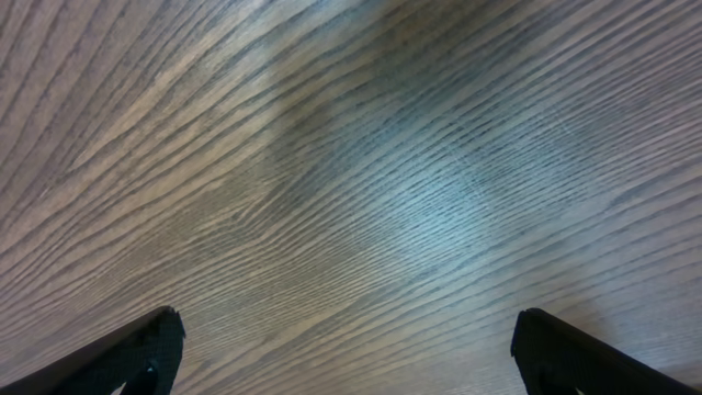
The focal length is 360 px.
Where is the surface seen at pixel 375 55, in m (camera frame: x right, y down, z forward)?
(0.011, -0.056, 0.141)

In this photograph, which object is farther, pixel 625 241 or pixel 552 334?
pixel 625 241

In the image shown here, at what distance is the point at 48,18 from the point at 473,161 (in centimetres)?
19.1

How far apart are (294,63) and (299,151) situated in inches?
1.61

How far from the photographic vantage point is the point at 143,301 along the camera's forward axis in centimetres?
25.1

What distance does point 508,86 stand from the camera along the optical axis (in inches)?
5.58

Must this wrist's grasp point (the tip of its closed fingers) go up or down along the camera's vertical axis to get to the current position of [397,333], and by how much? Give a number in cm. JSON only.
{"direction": "down", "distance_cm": 5.7}

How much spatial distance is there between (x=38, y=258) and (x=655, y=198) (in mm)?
359

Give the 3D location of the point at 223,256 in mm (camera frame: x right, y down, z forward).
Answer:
(-76, 37, 215)

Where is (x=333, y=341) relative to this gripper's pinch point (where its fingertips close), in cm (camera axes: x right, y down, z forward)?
(-1.0, 6.9, 15.7)

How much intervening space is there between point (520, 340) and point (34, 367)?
0.427 meters

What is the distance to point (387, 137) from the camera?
16.0 cm

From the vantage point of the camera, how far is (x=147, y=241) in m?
0.216

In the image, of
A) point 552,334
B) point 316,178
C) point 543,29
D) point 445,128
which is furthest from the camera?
point 316,178

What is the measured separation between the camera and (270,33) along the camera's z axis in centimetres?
14.1

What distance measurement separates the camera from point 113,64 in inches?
6.09

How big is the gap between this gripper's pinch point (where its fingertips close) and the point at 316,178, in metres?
0.094

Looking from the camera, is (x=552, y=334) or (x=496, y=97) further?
(x=496, y=97)

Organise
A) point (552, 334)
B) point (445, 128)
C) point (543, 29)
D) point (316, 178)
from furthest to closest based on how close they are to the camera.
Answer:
point (316, 178) > point (445, 128) > point (543, 29) > point (552, 334)

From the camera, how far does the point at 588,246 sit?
0.595 ft

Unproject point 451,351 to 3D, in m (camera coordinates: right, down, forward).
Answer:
(0.071, 0.107, 0.244)

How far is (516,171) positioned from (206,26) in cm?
14.7

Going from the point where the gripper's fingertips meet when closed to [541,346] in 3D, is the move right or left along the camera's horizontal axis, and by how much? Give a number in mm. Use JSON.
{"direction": "right", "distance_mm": 45}

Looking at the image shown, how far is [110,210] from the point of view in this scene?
0.205m

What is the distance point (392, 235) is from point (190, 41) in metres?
0.131

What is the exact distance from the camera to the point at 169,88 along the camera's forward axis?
158 millimetres

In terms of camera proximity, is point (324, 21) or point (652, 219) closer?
point (324, 21)
